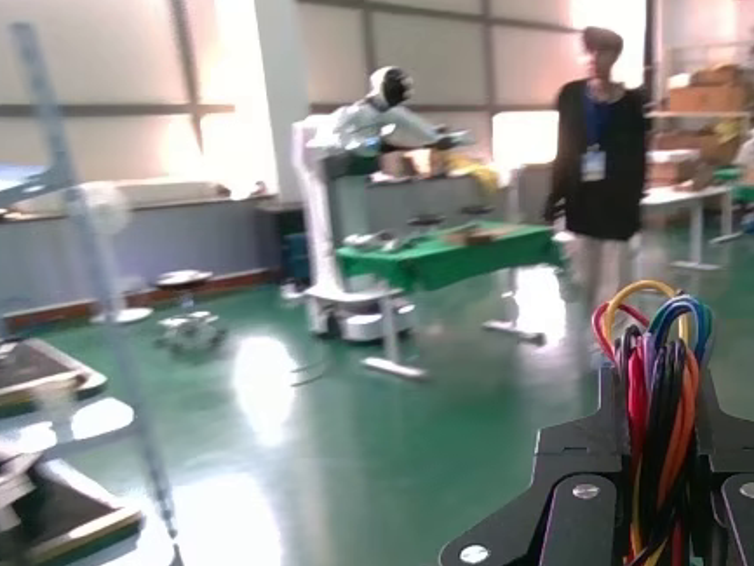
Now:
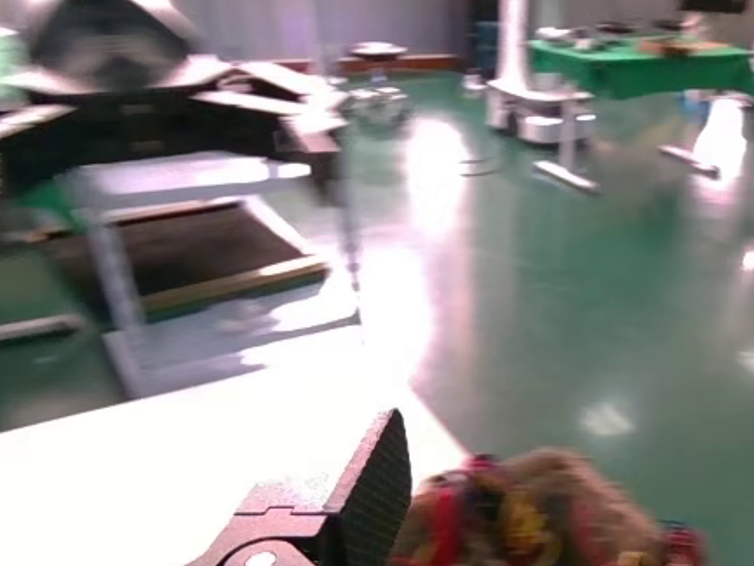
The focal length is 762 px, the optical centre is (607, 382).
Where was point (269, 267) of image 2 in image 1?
[69, 532]
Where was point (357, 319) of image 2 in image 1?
out of view
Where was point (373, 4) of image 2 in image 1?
[175, 233]
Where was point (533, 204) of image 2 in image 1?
[367, 402]
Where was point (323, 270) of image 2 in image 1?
[136, 521]
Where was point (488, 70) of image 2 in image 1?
[303, 278]
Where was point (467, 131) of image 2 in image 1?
[290, 340]
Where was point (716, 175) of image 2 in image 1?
[541, 340]
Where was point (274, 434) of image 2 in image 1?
out of view
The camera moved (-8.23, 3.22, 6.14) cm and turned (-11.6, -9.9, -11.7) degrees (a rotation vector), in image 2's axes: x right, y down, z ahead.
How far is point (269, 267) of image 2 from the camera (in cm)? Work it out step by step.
In image 1: (69, 532)
Lens distortion: small
Corrected for the turn = (69, 532) rotated by (11.6, 9.9, 11.7) degrees = (246, 282)
Disparity in x = 246 - 269 = -23 px
Pixels from centre = 246 - 607 = -361 px
Depth = (focal length * move right - pixels from centre * move ahead) / disparity = (762 * (-8.23) - (-361) * 6.14) / (-23) = (-6271.26 - (-2216.54)) / (-23) = -4054.72 / (-23) = 176.3 cm
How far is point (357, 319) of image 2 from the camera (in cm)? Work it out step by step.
In image 1: out of view, so can't triangulate
Estimated depth ≈ 176.4 cm
